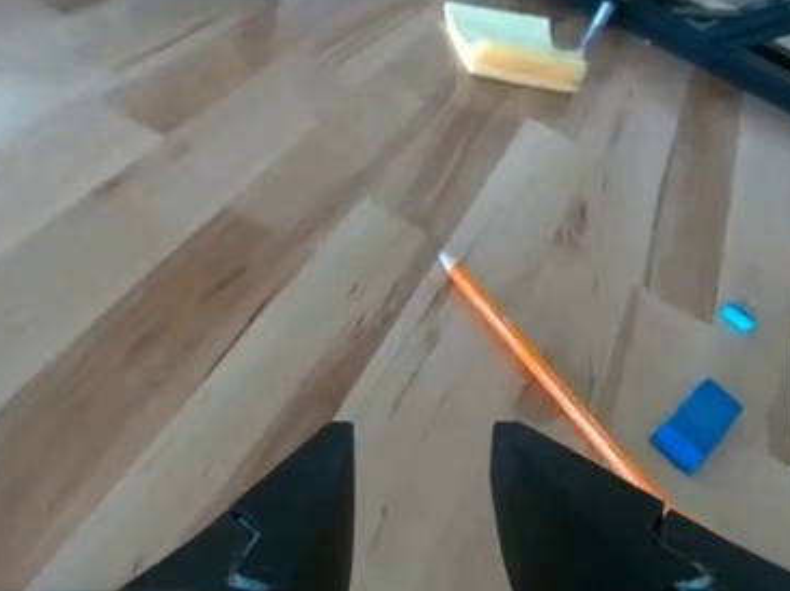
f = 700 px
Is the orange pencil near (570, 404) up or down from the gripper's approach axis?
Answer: down
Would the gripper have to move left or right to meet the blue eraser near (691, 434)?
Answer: right
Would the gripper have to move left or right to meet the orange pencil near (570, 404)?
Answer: right
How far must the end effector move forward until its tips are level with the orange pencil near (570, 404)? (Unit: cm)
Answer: 15.7 cm
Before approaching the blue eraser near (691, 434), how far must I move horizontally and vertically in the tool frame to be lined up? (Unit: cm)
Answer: right by 11.9 cm, down by 7.9 cm
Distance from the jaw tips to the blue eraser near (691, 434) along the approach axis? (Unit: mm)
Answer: 156 mm
